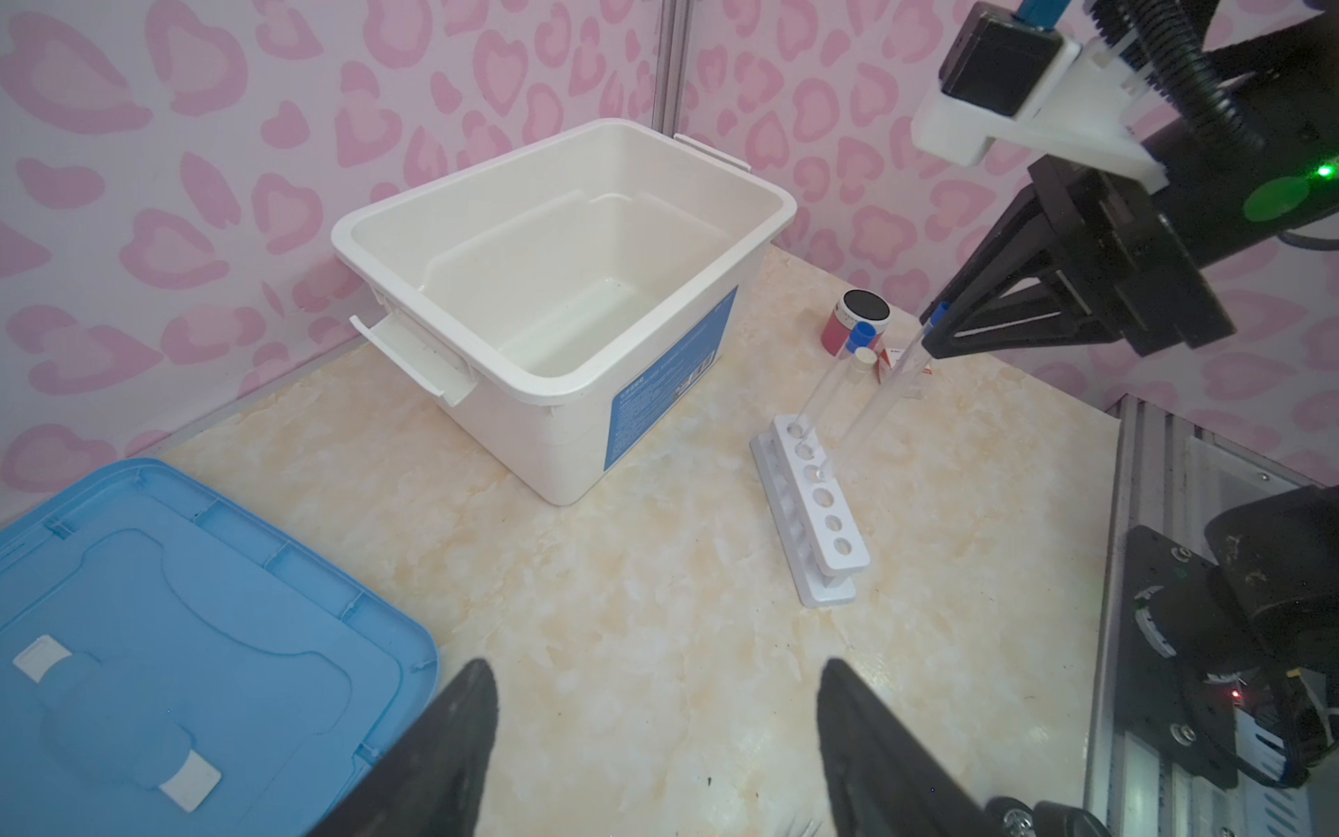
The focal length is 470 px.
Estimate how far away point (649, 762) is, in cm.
30.6
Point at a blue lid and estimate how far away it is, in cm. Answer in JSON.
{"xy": [211, 678], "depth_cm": 30.4}
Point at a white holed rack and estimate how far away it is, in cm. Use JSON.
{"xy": [816, 521], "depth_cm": 37.1}
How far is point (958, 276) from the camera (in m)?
0.258
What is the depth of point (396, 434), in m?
0.440
